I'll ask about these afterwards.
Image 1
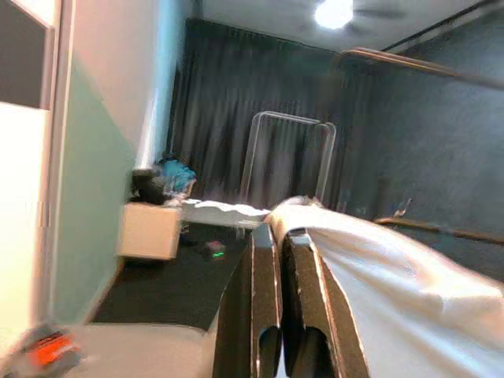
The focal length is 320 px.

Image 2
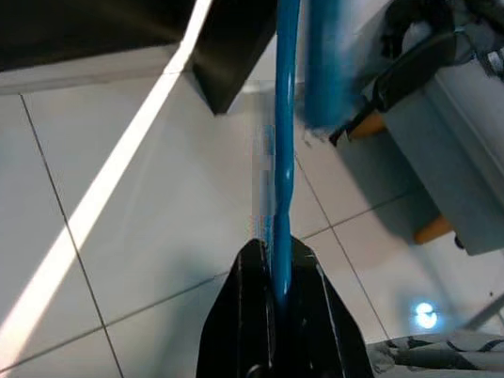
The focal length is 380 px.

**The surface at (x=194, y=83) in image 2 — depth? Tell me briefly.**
Maybe 93.7 centimetres.

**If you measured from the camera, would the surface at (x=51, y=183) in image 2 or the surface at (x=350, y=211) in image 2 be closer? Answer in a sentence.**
That would be the surface at (x=51, y=183) in image 2.

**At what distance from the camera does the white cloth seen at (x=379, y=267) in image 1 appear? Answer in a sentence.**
It's about 12.0 centimetres away.

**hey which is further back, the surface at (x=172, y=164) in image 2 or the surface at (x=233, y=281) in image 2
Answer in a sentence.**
The surface at (x=172, y=164) in image 2 is the more distant one.

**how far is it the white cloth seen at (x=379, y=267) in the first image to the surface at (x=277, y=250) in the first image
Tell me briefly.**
Best guess: 5.1 centimetres.

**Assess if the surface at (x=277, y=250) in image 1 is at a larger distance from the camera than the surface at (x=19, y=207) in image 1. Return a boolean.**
false

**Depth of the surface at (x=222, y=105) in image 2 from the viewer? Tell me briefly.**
Close to 91.1 centimetres.

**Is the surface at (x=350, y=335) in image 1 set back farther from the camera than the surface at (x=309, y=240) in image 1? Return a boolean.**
false

